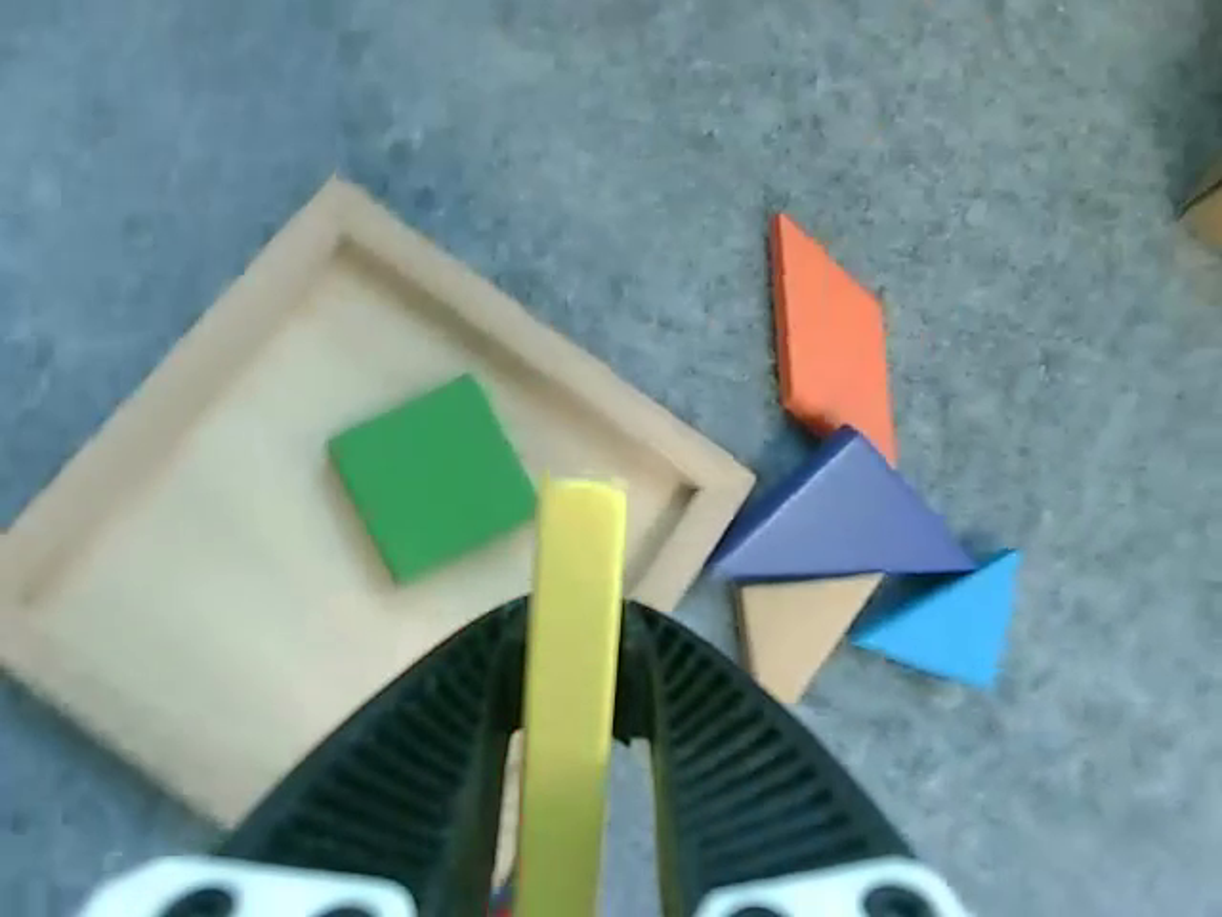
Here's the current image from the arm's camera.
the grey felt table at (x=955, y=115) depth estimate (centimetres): 24.1
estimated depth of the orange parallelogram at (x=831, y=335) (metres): 0.208
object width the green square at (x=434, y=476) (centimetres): 3.5
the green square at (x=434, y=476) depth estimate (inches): 7.2
